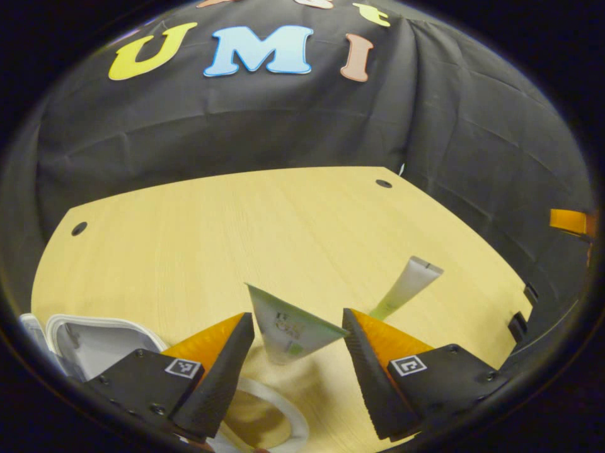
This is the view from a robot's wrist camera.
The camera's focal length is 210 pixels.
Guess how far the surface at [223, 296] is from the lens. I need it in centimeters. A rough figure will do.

26

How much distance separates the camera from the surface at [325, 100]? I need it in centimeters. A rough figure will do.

74

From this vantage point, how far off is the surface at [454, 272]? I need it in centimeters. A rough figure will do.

34

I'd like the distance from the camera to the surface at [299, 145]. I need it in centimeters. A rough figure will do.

83

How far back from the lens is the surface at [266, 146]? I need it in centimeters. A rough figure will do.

78

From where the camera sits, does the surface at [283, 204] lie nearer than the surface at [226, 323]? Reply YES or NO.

NO

